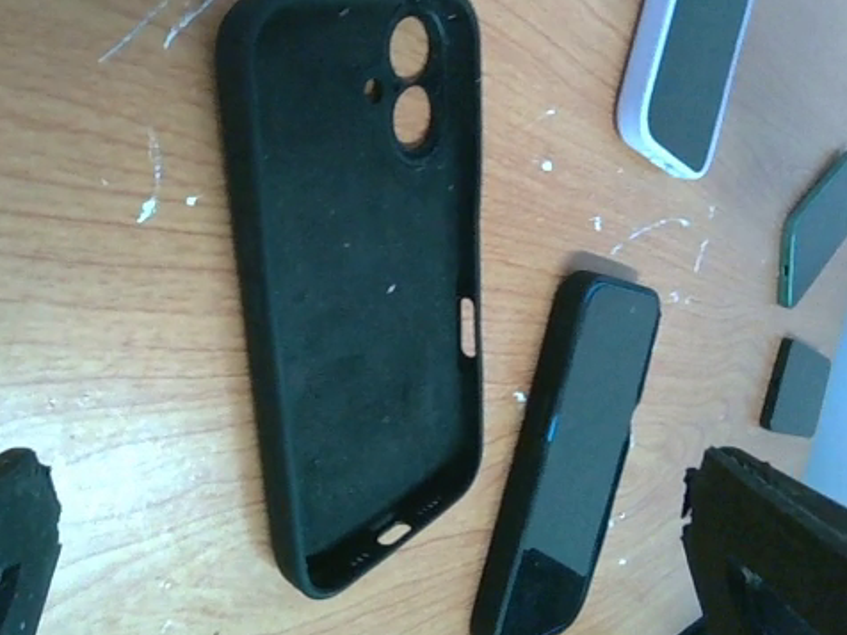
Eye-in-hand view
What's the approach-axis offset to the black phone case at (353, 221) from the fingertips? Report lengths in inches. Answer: 3.4 in from the fingertips.
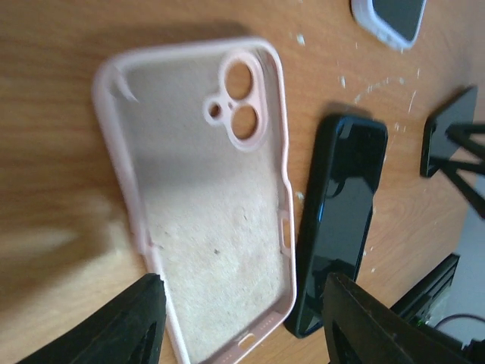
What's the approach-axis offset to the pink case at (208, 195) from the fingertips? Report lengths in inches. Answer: 1.7 in from the fingertips.
